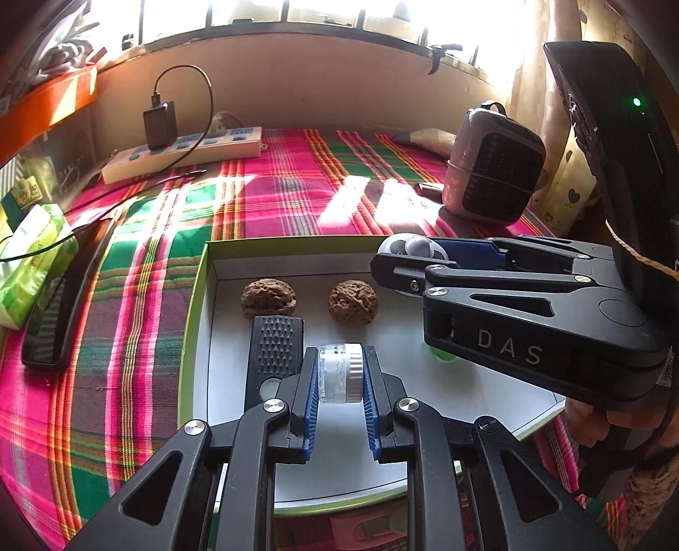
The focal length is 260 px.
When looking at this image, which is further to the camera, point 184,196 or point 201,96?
point 201,96

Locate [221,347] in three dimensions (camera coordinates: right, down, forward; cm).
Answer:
(-6.9, 3.5, 13.9)

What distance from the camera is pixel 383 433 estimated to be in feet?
0.230

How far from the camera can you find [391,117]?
1.475 feet

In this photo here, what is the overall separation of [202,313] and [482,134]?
0.278 metres

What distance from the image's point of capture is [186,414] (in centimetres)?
8.7

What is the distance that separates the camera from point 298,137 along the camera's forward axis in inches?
14.89

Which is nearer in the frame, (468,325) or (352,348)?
(468,325)

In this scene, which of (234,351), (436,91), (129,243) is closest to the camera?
(234,351)

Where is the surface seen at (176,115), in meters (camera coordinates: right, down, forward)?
(-0.301, -0.320, 0.334)

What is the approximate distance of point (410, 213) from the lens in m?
0.262

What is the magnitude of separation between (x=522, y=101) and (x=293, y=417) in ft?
2.027

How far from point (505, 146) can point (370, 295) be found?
217 mm

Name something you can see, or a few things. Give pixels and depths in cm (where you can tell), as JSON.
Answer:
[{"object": "silver lid", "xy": [354, 373], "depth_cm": 10.1}, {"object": "black case", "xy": [63, 305]}, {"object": "black charger", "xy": [161, 126], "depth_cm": 24.4}, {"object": "green tissue pack", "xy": [30, 258]}, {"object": "black remote-like stick", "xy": [275, 352], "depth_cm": 12.2}]

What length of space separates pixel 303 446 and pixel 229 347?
0.093 metres

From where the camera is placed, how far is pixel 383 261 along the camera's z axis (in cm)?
13.7

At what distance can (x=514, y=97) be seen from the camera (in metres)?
0.332

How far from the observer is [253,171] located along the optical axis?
28.3 cm
